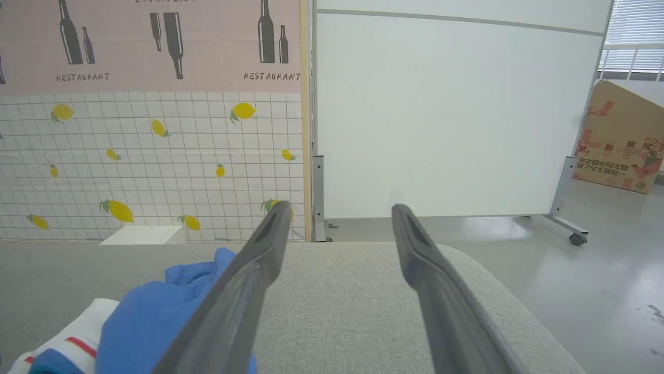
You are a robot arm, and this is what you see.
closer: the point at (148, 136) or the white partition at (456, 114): The point at (148, 136)
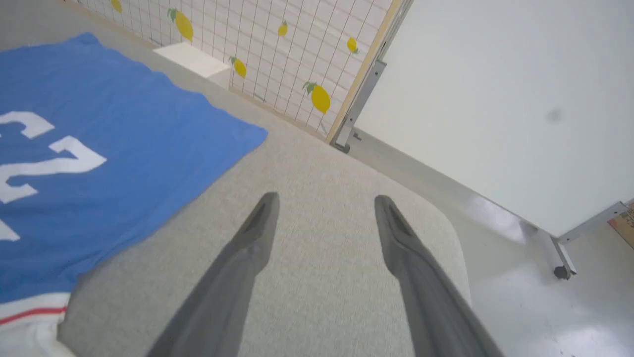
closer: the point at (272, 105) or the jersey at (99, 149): The jersey at (99, 149)
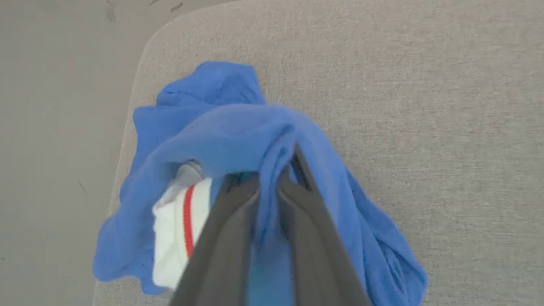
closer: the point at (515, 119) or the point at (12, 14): The point at (515, 119)
